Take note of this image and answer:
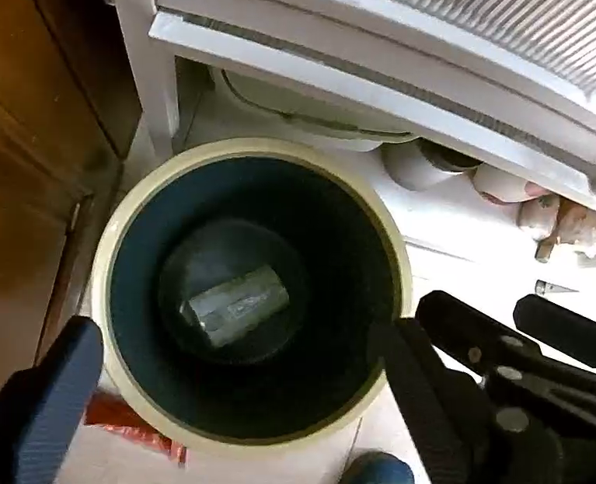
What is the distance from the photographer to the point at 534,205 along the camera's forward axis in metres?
0.479

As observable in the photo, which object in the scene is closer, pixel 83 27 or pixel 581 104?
pixel 581 104

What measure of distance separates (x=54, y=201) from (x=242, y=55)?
0.231m

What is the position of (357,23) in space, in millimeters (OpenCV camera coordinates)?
(22, -74, 153)

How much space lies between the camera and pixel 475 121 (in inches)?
7.80

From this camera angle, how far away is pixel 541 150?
0.666 feet

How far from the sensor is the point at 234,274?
0.528m

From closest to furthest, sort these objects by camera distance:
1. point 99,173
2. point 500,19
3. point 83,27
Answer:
point 500,19
point 83,27
point 99,173

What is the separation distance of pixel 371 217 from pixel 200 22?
0.208m

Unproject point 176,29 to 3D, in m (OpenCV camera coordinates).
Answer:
(-0.048, -0.085, 0.175)

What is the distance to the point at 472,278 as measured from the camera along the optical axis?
60.0 cm

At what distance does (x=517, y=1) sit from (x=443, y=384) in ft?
0.406

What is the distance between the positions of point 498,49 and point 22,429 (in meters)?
0.181

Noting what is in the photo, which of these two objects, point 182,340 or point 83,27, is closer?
point 83,27

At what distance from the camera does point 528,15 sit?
0.454ft

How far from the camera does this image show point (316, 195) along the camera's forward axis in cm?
39.3

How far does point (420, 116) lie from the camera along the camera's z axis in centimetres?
19.4

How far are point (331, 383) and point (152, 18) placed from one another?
317 millimetres

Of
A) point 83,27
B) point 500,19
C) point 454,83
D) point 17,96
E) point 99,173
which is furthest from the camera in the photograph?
point 99,173

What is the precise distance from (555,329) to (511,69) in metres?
0.107

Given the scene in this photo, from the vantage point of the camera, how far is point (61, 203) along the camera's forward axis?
357mm

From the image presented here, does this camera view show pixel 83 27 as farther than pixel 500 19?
Yes

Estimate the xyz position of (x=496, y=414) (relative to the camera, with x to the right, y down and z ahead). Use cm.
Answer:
(3.6, 3.1, 7.8)
